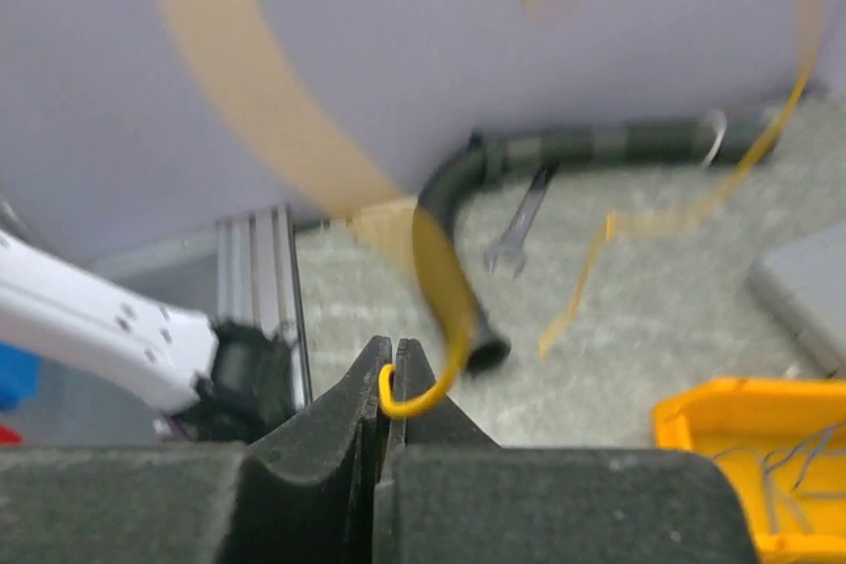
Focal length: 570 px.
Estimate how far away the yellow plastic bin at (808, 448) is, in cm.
39.9
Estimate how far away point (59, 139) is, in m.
0.585
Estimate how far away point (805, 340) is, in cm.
50.0
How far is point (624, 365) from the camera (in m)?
0.535
